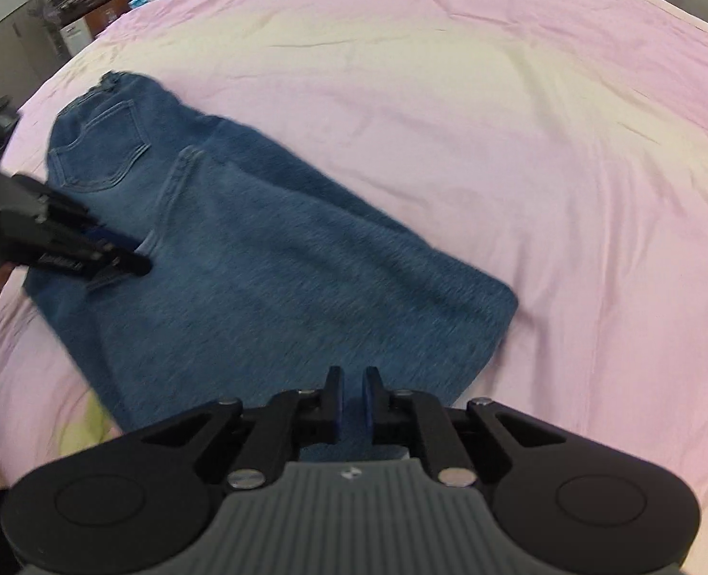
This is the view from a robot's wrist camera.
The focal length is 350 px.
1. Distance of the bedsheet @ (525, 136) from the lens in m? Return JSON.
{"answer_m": 0.304}
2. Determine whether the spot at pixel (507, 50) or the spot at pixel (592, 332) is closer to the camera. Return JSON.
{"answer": "spot at pixel (592, 332)"}
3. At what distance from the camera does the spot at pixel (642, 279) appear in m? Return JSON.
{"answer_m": 0.215}
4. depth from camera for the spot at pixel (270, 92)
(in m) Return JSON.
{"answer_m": 0.384}
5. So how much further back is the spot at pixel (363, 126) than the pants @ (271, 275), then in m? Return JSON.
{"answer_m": 0.101}
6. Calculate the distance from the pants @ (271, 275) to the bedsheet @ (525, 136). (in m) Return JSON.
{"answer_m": 0.272}
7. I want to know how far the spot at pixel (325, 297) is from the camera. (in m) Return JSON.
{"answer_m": 0.215}
